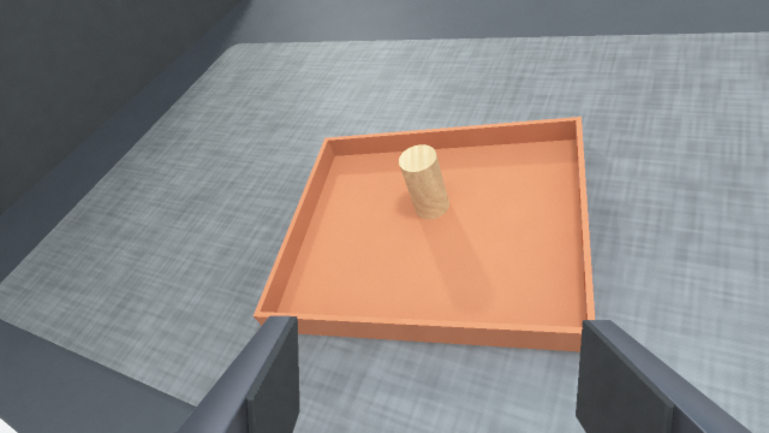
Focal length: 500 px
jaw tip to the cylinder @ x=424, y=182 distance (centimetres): 25
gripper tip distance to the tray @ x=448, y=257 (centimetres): 25
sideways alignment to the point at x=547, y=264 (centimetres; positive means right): 9
